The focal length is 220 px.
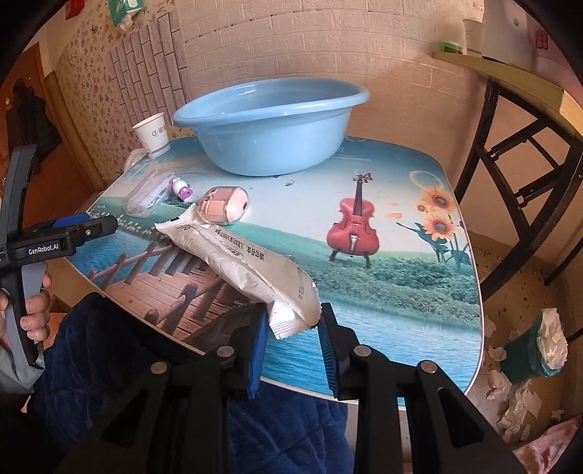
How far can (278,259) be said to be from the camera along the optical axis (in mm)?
137

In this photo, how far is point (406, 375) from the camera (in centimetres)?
6.5

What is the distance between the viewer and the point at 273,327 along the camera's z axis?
118mm

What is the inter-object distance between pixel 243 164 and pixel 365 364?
0.232 meters

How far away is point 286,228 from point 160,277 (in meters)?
0.127

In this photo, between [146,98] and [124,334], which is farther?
[146,98]

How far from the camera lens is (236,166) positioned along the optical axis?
24.3 centimetres

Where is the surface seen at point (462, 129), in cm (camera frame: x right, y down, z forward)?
(56.3, -39.8, 49.0)

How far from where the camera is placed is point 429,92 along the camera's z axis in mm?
457

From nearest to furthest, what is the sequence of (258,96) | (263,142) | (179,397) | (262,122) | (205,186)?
(179,397) < (262,122) < (263,142) < (205,186) < (258,96)

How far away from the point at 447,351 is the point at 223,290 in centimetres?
17.5

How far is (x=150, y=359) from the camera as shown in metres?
0.144

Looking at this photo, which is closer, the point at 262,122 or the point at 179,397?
the point at 179,397

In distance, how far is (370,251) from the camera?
180mm

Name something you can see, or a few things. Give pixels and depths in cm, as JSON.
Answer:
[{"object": "blue basin", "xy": [269, 124], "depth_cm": 18.0}, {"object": "long white packet", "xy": [236, 263], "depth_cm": 13.6}, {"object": "small purple-white toy", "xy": [180, 188], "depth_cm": 24.1}, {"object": "pink case", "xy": [223, 204], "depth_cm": 19.4}]

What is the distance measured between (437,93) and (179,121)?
0.714 m

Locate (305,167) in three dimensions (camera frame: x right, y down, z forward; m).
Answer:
(0.016, -0.098, 0.251)

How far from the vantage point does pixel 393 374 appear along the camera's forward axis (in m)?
0.062
